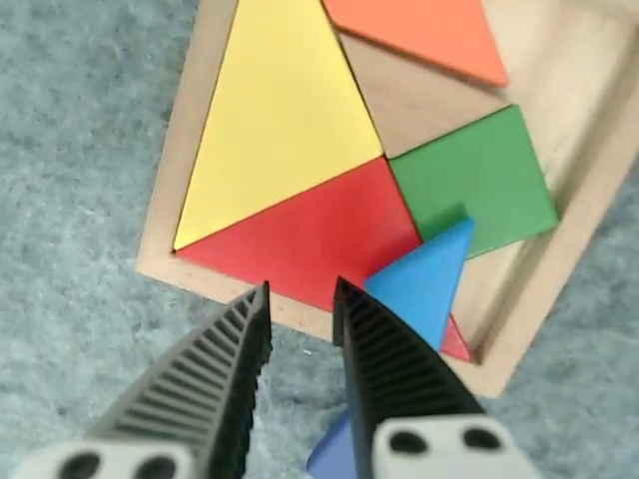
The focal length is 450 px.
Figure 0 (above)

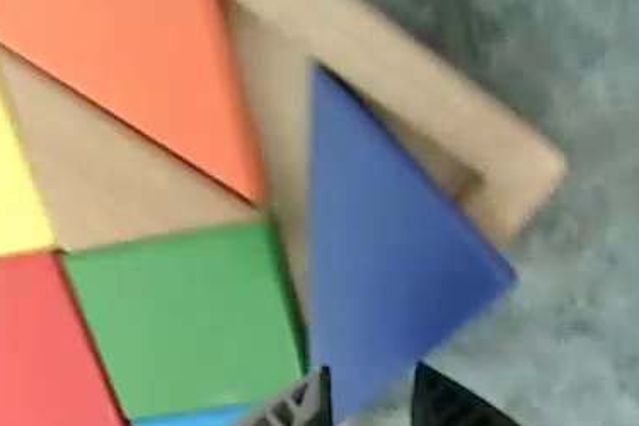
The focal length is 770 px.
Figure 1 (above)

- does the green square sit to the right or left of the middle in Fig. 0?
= right
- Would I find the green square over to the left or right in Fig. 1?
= left
